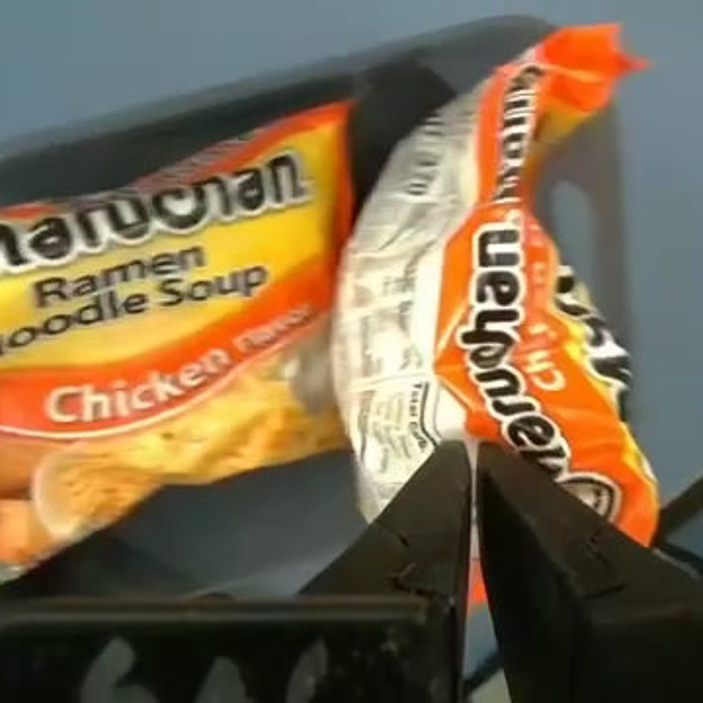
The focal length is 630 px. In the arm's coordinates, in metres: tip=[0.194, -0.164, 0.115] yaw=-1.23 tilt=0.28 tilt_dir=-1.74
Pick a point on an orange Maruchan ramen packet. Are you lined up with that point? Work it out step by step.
Orange Maruchan ramen packet: pixel (477, 352)
Where the gripper would land: (356, 252)
Gap right in the picture ≈ 0.004 m
Gap up in the picture ≈ 0.018 m (as if seen from straight overhead; perspective puts the point's pixel below the landing spot)
Picture right, in the arm's axes = (cos(yaw), sin(yaw)) = (cos(-1.23), sin(-1.23)) = (0.334, -0.942)
Picture up, in the arm's axes = (-sin(yaw), cos(yaw)) = (0.942, 0.334)
Move = gap right * picture right + gap up * picture up = 0.004 * (0.334, -0.942) + 0.018 * (0.942, 0.334) = (0.018, 0.002) m
Target = tip + move = (0.194, -0.164) + (0.018, 0.002) = (0.212, -0.162) m
Length of the move = sqrt(0.018^2 + 0.002^2) = 0.018 m
Lined up (within 0.02 m)? 0.018 < 0.02, so yes
